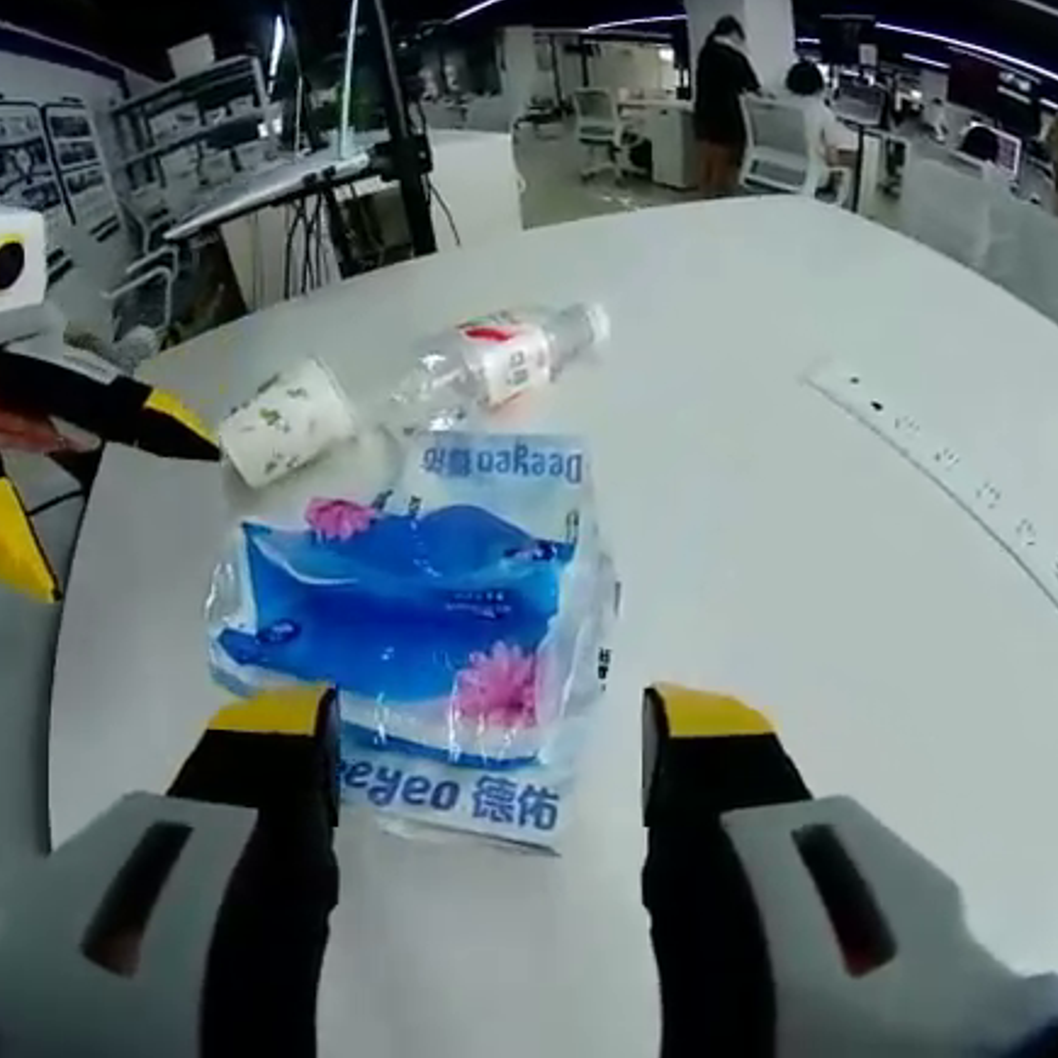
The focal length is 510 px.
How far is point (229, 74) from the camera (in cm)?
324.1
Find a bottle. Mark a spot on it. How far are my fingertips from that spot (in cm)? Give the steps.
Where the fingertips would meet: pixel (523, 669), depth: about 12.8 cm
Bottle: pixel (497, 356), depth: about 32.2 cm
Forward = object depth - fingertip depth = 32.2 - 12.8 = 19.4 cm
Right of the fingertips: about -0.1 cm
Down from the fingertips: about -12.2 cm
Total distance = sqrt(forward^2 + right^2 + down^2) = sqrt(19.4^2 + (-0.1)^2 + (-12.2)^2) = 22.9 cm
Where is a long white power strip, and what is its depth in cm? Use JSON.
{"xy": [876, 409], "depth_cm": 29.8}
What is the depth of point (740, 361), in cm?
36.3
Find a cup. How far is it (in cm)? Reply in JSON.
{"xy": [297, 414], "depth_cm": 30.1}
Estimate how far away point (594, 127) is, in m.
3.79
